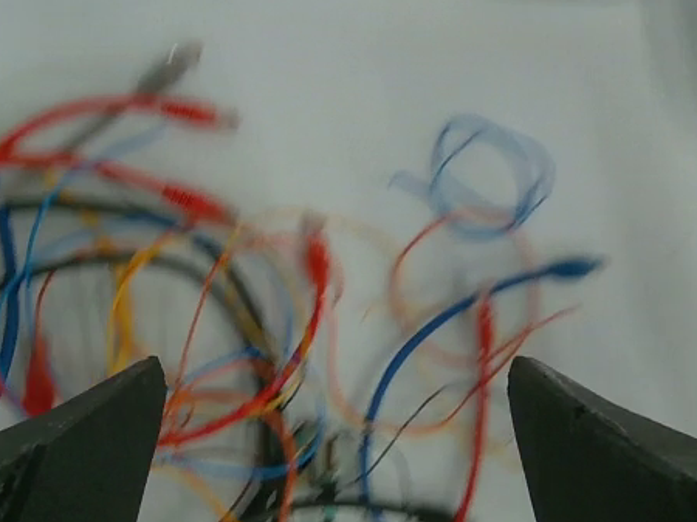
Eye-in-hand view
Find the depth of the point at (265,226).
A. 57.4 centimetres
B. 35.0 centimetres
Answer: B
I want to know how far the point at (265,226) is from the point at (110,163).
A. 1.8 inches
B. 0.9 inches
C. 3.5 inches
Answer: C
